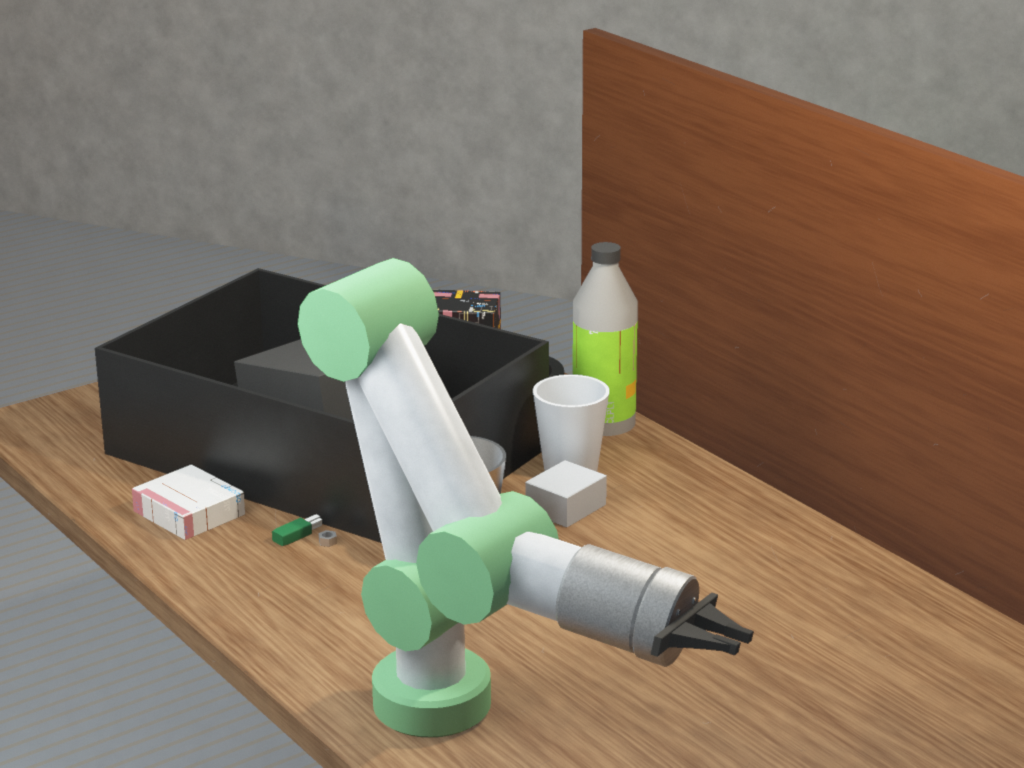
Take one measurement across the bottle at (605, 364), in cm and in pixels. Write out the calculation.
Physical size ≈ 20.6 cm
Edge pixels: (605, 242), (605, 435)
Size in the image = 435 - 242 = 193 px
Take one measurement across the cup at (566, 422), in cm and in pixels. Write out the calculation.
Physical size ≈ 6.5 cm
Edge pixels: (538, 422), (603, 423)
Size in the image = √((603 - 538)² + (423 - 422)²) = 65 px
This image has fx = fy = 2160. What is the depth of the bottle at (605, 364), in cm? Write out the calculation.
Depth = focal length · physical size / size in the image = 2160 · 20.6 / 193 = 230.5 cm
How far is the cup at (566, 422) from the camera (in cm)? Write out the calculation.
Depth = focal length · physical size / size in the image = 2160 · 6.5 / 65 = 216.0 cm
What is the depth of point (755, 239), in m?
2.48
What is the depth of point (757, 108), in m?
2.42
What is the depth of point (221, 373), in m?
2.37
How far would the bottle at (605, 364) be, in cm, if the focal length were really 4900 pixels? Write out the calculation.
Depth = focal length · physical size / size in the image = 4900 · 20.6 / 193 = 523.0 cm
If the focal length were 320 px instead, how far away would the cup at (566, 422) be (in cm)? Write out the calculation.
Depth = focal length · physical size / size in the image = 320 · 6.5 / 65 = 32.0 cm
